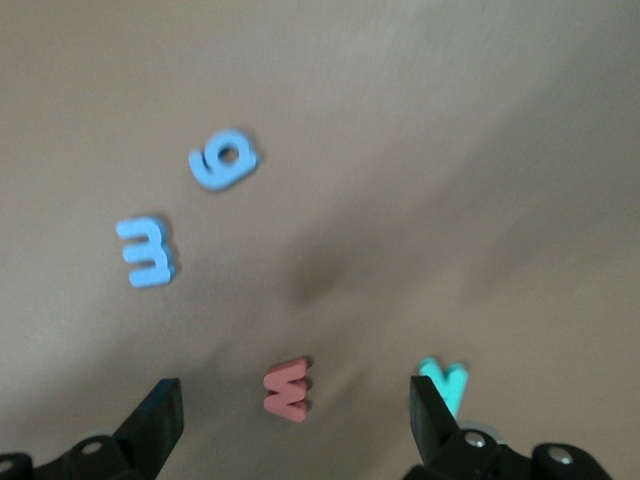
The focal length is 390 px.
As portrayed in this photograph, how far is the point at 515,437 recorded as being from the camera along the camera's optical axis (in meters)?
0.228

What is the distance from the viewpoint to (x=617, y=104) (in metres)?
0.194

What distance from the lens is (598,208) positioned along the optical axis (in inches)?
8.01

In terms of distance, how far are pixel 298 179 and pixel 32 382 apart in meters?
0.203

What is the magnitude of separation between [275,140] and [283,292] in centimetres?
8.3

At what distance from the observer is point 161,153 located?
20.7cm

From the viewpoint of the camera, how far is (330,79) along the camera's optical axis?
0.197 metres

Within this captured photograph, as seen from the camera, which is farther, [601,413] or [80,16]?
[601,413]

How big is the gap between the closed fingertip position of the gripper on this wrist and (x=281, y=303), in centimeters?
6.1

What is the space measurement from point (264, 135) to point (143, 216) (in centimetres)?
8.1

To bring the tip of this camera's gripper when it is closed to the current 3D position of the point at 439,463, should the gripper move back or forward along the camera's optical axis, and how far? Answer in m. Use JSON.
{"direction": "back", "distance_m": 0.070}

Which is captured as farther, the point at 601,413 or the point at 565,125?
the point at 601,413

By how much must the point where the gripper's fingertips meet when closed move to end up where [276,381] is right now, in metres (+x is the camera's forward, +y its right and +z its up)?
(0.053, -0.015, -0.019)

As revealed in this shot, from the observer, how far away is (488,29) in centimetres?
19.1

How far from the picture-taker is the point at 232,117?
0.664 feet

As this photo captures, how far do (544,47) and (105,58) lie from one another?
8.81 inches

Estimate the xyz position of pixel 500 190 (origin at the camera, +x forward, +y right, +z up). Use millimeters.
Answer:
(204, 94, 27)

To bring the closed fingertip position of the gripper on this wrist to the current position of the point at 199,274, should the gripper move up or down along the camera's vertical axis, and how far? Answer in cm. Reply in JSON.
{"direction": "up", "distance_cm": 4.1}

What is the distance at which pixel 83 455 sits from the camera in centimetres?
9.9

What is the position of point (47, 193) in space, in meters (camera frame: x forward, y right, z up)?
(0.212, -0.152, 0.027)

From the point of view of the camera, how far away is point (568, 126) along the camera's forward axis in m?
0.197

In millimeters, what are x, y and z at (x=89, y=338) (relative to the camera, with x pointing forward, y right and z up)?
(226, -137, -57)

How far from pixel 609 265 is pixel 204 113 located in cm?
23.3

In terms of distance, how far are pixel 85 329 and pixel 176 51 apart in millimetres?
165
